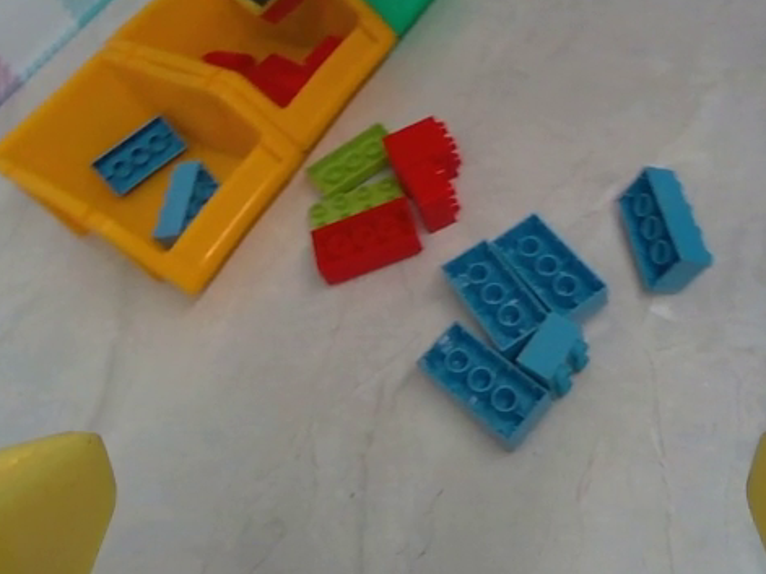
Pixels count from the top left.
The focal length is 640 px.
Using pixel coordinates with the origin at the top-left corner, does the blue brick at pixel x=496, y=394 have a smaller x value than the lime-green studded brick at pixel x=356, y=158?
no

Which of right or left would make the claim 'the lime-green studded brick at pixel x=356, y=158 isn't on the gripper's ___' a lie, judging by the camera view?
left

